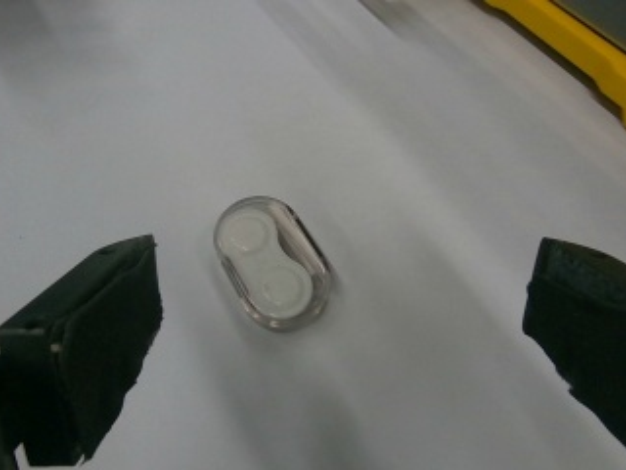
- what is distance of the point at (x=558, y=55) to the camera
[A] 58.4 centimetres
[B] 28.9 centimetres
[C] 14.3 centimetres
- [B] 28.9 centimetres
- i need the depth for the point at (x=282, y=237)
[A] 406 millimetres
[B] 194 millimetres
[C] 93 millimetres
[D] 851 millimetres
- [B] 194 millimetres
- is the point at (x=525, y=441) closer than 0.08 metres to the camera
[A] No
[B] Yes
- [A] No
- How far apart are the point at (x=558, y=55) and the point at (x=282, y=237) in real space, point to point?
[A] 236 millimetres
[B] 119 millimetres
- [A] 236 millimetres
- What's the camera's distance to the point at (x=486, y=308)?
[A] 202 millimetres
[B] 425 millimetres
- [A] 202 millimetres
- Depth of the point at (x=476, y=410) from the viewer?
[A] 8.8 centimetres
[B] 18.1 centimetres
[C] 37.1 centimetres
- [B] 18.1 centimetres
